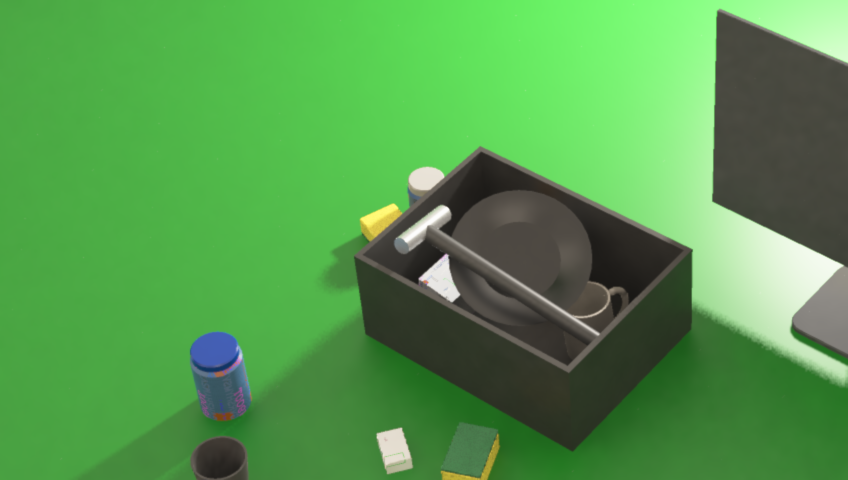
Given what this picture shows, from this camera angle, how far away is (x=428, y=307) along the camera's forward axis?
296.9cm

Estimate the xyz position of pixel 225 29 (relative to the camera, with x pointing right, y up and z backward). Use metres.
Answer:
(-0.363, 0.385, -3.725)

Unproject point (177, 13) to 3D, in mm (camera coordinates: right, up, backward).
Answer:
(-457, 420, -3772)

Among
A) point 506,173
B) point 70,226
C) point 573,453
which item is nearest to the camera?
point 573,453

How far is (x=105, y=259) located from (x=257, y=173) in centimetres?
30.3

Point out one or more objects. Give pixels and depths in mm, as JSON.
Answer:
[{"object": "jar", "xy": [220, 376], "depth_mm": 2964}, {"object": "box", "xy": [394, 450], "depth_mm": 2939}]

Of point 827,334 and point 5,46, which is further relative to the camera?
point 5,46

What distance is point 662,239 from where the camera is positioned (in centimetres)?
299.7

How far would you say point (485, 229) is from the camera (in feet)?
10.014

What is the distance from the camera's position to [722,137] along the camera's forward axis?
3.050 metres

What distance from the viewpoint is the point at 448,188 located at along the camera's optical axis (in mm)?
3139

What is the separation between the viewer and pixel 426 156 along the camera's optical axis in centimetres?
342.8

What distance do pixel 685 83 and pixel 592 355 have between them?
2.657ft

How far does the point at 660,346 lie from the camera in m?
3.030

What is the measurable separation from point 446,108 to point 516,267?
21.96 inches

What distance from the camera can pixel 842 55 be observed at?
352.9cm

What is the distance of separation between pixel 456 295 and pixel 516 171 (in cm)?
22.7

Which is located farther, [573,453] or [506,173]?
[506,173]
